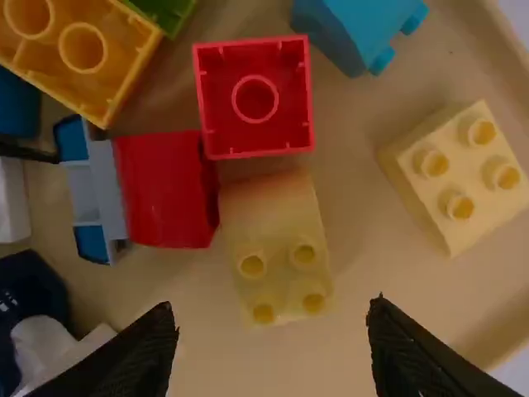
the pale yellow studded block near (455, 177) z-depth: 10 centimetres.
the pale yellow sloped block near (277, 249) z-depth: 10 centimetres.
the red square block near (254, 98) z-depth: 10 centimetres.
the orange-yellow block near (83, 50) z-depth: 9 centimetres.
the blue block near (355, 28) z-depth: 9 centimetres.
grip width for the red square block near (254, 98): 3 centimetres.
